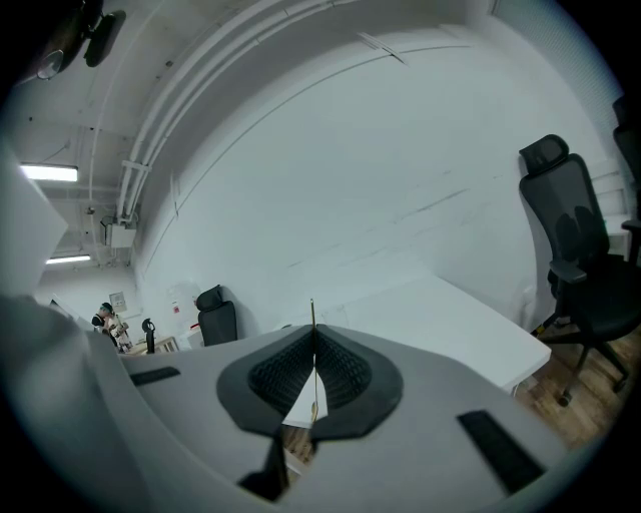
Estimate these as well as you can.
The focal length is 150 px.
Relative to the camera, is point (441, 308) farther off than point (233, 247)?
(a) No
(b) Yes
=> (a) No
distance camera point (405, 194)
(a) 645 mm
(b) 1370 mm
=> (a) 645 mm
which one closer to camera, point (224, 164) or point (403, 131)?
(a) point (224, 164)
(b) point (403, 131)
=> (b) point (403, 131)
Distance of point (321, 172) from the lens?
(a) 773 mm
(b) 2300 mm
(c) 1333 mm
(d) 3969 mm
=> (a) 773 mm
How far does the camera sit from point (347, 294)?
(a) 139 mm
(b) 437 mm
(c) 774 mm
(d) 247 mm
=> (c) 774 mm
